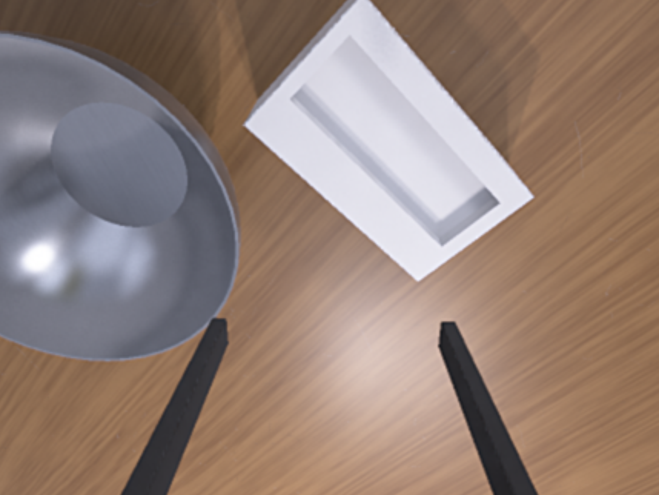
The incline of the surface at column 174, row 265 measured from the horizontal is 50°.
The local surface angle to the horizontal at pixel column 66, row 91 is 42°.
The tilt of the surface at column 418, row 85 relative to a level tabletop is 0°.
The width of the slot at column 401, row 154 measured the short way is 3 centimetres.
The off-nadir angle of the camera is 32°.
